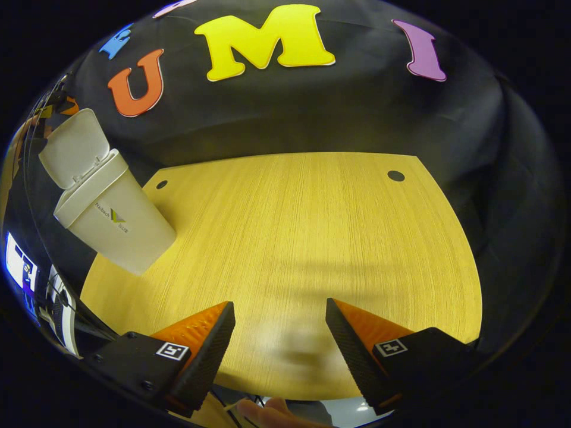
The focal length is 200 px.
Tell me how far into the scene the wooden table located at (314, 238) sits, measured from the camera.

approximately 38.5 cm

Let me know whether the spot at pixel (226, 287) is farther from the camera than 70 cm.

nope

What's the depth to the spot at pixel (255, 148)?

approximately 61.1 cm

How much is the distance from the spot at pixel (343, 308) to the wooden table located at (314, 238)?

approximately 26.2 cm

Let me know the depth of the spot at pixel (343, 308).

approximately 12.4 cm

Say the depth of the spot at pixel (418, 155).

approximately 53.4 cm

